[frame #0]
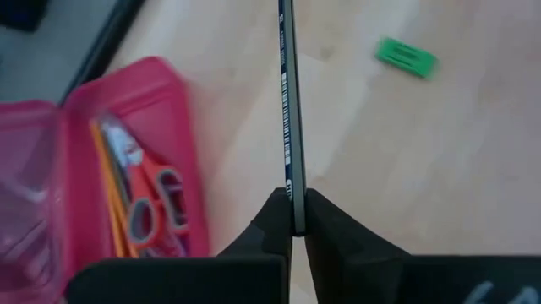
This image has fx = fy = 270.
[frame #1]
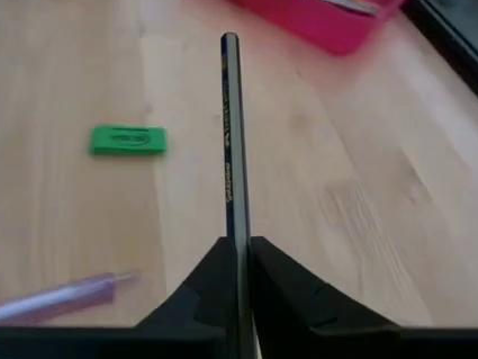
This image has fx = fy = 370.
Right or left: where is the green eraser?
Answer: Left
